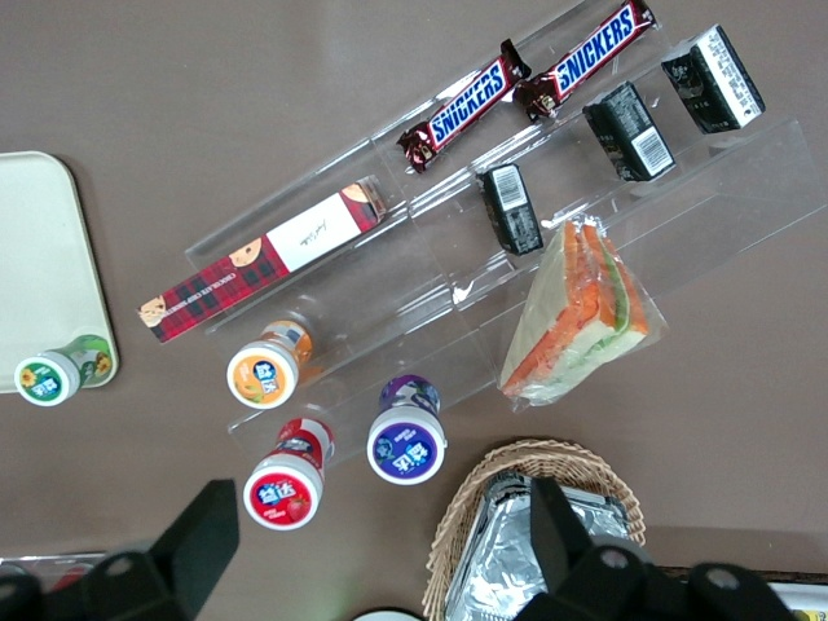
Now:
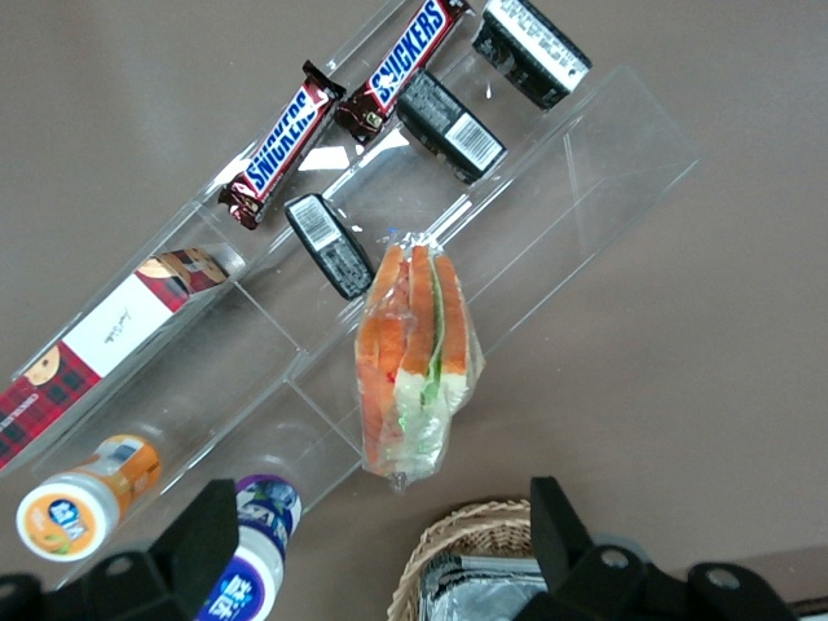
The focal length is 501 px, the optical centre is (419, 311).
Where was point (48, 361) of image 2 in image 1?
[251, 249]
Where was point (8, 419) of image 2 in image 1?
[207, 289]
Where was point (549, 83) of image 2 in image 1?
[725, 116]
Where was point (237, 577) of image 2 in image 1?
[419, 444]
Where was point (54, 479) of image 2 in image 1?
[259, 344]
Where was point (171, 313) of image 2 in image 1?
[359, 232]
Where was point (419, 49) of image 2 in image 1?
[605, 51]
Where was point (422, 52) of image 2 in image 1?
[607, 53]
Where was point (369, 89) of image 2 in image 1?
[552, 76]
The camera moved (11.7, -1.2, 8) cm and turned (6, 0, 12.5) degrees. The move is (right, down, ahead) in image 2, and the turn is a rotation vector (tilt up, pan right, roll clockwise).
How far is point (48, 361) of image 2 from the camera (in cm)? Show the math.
Match in image 1: (251, 249)
Lens distortion: small
With the camera's turn undone = (251, 249) rotated by (-6, 0, -12.5) degrees = (248, 339)
Shift in x = 248 − 48 = 200 px
Pixels from centre = 248 − 419 = -171 px
Depth = (focal length × move right − pixels from centre × move ahead) / shift = (501 × 11.7 − (-171) × 8) / 200 = (5861.7 − (-1368)) / 200 = 7229.7 / 200 = 36.1 cm
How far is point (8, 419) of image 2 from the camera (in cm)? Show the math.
Match in image 1: (207, 289)
Lens distortion: small
With the camera's turn undone = (207, 289) rotated by (-6, 0, -12.5) degrees = (212, 388)
Shift in x = 212 − 8 = 204 px
Pixels from centre = 212 − 419 = -207 px
Depth = (focal length × move right − pixels from centre × move ahead) / shift = (501 × 11.7 − (-207) × 8) / 204 = (5861.7 − (-1656)) / 204 = 7517.7 / 204 = 36.9 cm
